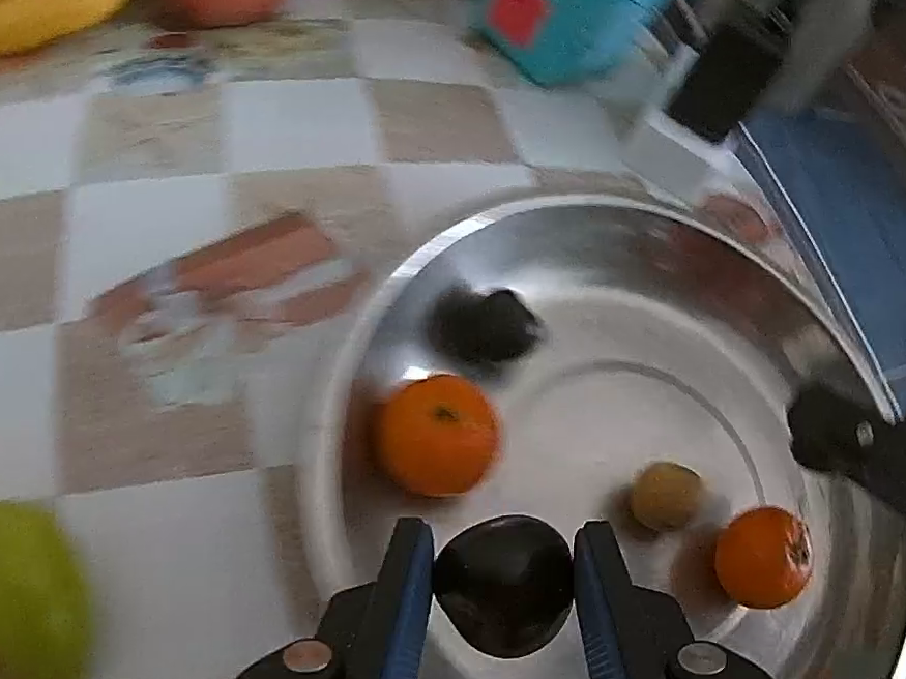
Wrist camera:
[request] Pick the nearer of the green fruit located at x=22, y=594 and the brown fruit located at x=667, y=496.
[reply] green fruit
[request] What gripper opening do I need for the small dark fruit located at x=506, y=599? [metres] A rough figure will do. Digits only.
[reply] 0.03
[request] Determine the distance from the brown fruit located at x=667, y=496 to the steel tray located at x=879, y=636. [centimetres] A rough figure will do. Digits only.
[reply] 11
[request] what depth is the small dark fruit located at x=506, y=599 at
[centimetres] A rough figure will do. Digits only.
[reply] 11
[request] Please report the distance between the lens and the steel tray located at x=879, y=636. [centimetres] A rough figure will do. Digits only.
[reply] 20
